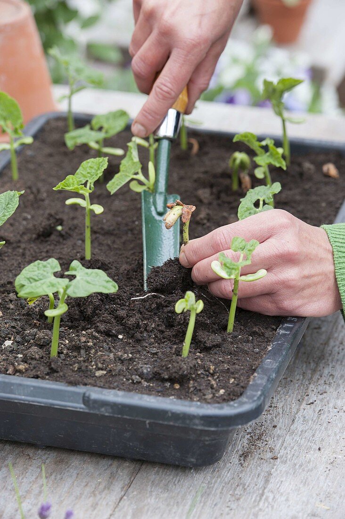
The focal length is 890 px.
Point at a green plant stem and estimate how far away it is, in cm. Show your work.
Location: (57, 328)
Edge pixels: (51, 357), (65, 288)
Size in the image = √((65 − 51)² + (357 − 288)²) = 70 px
Real size ≈ 5.1 cm
Depth = focal length × real size / size in the image = 890 × 5.1 / 70 = 64.8 cm
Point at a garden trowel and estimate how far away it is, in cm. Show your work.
Location: (159, 200)
Edge pixels: (144, 289), (185, 88)
Size in the image = √((185 − 144)² + (289 − 88)²) = 205 px
Real size ≈ 18.6 cm
Depth = focal length × real size / size in the image = 890 × 18.6 / 205 = 80.8 cm
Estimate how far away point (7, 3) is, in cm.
107.2
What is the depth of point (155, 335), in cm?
68.2
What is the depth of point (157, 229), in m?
0.785
